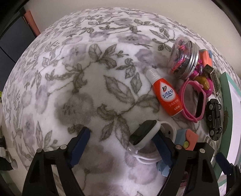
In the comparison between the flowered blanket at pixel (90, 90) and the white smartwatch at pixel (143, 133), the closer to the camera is the white smartwatch.
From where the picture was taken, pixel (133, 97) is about 13cm away.
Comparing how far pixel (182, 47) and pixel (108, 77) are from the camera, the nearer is pixel (182, 47).
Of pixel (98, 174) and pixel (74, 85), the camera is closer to pixel (98, 174).
